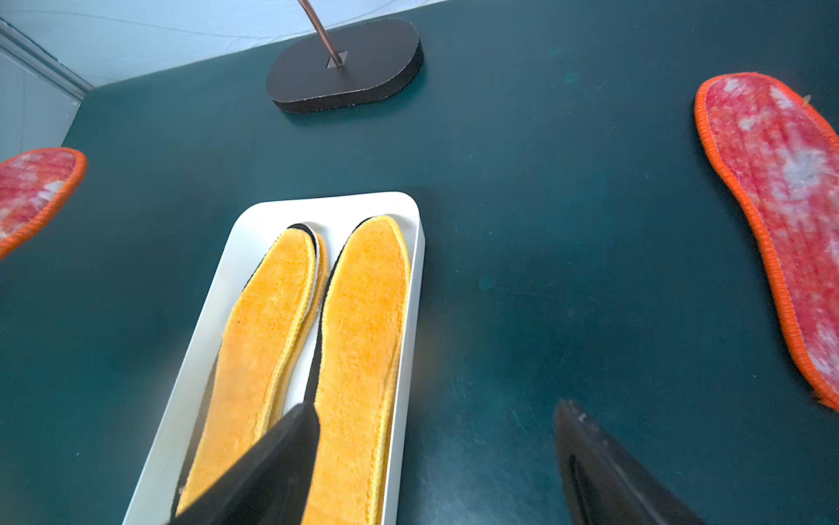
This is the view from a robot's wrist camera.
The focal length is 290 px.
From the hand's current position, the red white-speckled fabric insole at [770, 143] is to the right.
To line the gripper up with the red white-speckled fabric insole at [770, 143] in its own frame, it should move 26.1 centimeters right and 6.1 centimeters up.
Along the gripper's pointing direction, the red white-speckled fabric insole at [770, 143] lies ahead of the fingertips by 17.9 centimeters.
